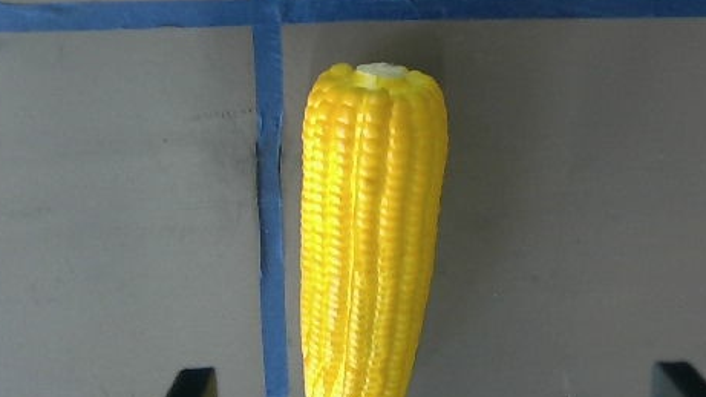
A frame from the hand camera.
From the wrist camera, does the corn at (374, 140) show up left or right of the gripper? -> left
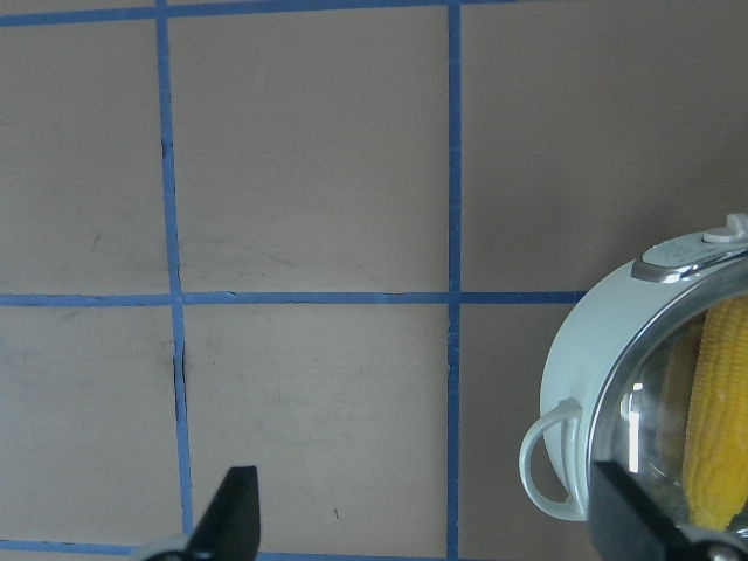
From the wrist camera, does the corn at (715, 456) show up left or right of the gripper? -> right
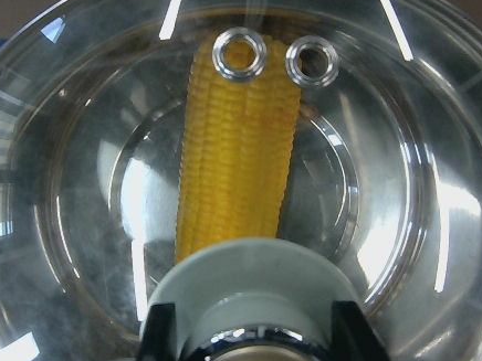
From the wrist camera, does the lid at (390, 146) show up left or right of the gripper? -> right
